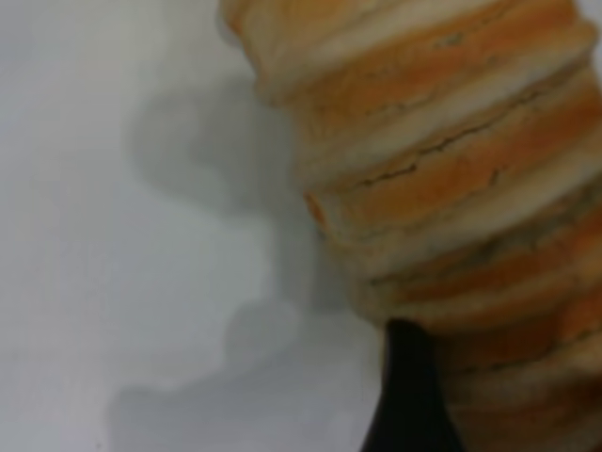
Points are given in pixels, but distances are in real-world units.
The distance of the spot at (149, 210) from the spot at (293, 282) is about 46 mm.
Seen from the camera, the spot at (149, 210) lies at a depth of 162 mm.
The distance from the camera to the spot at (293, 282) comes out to 166 mm.
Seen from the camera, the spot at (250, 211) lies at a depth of 164 mm.
